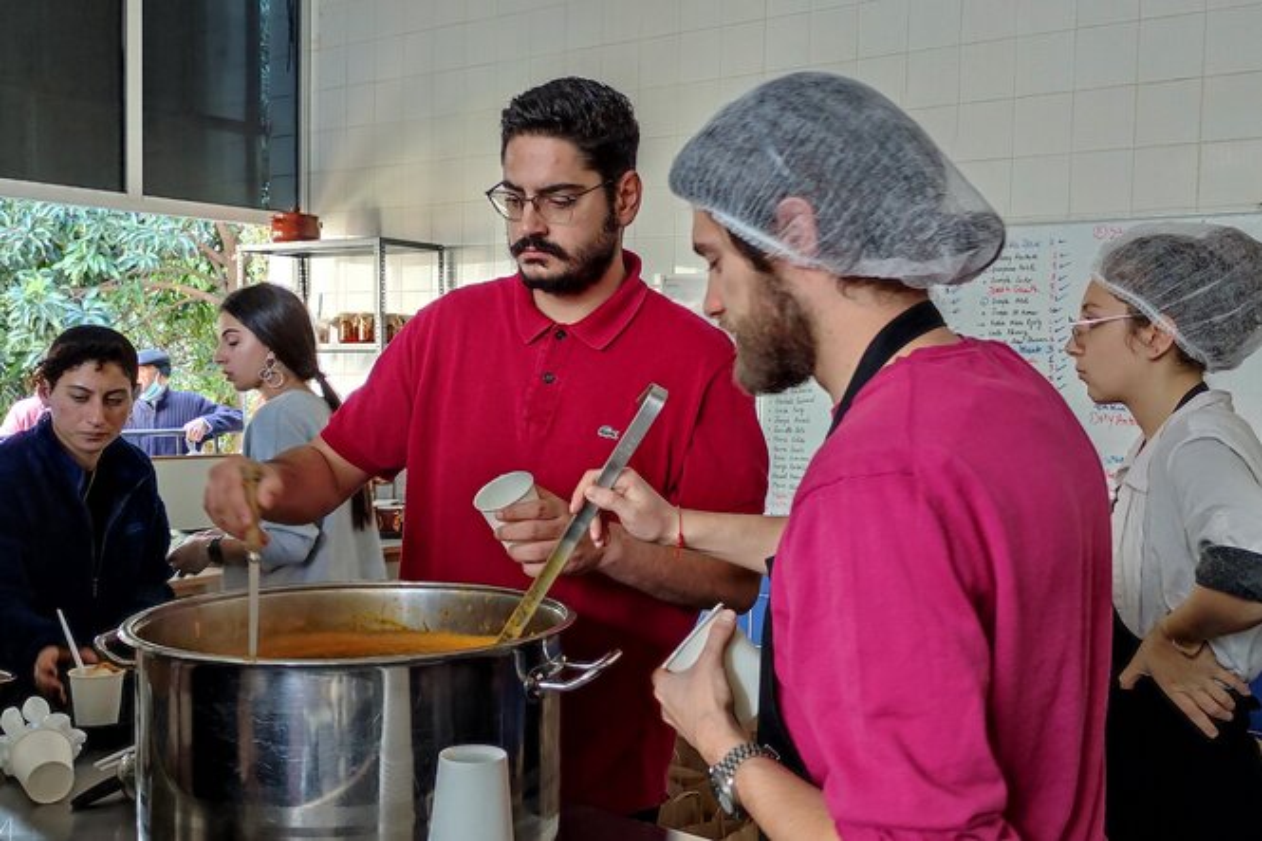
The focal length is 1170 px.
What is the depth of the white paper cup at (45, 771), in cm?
147.7
